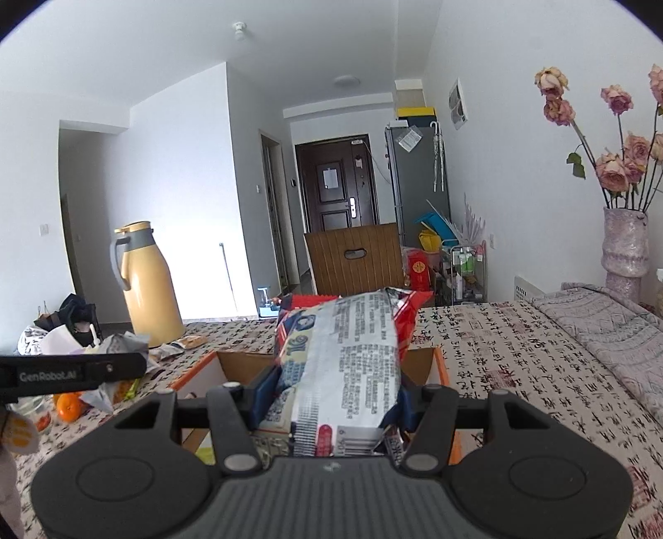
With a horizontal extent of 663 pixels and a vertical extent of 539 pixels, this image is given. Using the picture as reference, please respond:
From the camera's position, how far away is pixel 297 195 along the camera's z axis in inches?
182.86

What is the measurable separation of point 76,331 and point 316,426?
264.8 centimetres

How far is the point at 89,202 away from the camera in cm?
289.2

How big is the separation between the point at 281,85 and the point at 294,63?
1.992 ft

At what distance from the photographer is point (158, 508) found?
0.124 ft

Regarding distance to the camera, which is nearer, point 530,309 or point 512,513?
point 512,513

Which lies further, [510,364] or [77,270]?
[77,270]

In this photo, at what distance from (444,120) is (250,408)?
307.9 cm

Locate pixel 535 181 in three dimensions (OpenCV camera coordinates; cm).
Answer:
(88.5, -51.5, 106.3)

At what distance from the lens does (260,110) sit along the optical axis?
10.649 feet

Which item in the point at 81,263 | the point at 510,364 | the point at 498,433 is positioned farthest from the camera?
the point at 81,263

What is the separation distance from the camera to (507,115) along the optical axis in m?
1.148

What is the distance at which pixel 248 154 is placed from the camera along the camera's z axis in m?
2.958

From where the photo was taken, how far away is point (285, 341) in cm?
14.7

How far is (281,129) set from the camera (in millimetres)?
4050

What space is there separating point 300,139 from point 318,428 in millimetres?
5128

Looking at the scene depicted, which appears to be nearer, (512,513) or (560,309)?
(512,513)

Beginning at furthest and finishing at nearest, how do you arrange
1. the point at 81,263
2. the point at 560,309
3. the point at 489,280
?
the point at 81,263
the point at 489,280
the point at 560,309

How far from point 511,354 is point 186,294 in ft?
10.512

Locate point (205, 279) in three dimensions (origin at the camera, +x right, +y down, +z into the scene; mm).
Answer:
(-1306, -202, 2976)

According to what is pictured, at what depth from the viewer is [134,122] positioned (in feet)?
8.391

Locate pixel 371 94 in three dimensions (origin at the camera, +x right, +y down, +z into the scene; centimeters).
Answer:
(57.0, -303.7, 382.7)

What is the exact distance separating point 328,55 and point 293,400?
3.596m
